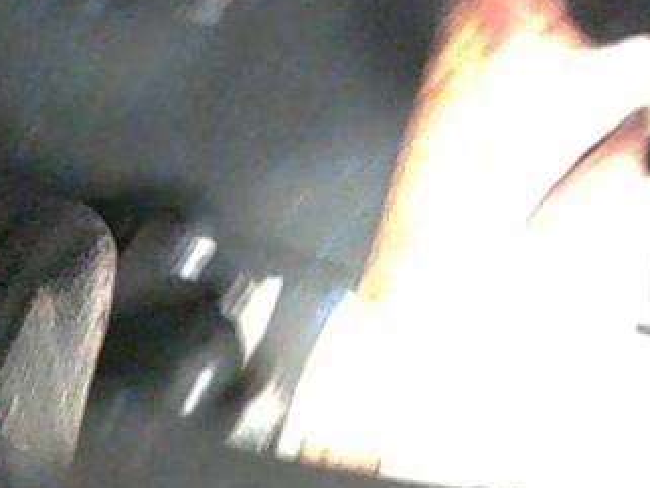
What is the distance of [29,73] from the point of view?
630 millimetres

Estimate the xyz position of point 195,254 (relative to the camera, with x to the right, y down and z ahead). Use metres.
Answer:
(-0.112, 0.008, 0.711)

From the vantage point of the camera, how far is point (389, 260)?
83.2cm

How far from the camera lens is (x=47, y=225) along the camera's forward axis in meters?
0.09

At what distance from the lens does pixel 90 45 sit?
2.096ft

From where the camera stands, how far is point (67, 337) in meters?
0.08

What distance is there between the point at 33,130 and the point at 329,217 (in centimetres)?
28.5

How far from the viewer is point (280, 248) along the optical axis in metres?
0.77

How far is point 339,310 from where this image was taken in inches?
32.26

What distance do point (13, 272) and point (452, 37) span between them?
31.10 inches

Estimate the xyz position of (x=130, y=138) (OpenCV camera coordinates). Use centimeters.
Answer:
(-16.3, -8.8, 68.4)

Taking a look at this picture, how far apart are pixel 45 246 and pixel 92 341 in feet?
0.05

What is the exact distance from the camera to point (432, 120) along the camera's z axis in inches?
32.32

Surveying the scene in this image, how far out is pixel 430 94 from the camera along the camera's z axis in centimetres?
81.8

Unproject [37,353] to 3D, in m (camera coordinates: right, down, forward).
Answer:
(-0.025, 0.010, 0.073)
